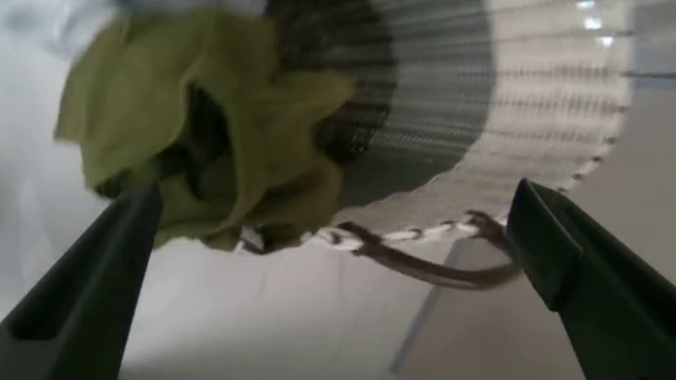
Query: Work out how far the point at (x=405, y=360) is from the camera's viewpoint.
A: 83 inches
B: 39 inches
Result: B
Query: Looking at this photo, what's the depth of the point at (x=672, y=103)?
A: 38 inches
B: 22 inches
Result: A
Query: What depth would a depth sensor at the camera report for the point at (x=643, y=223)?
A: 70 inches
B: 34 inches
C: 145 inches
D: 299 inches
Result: B
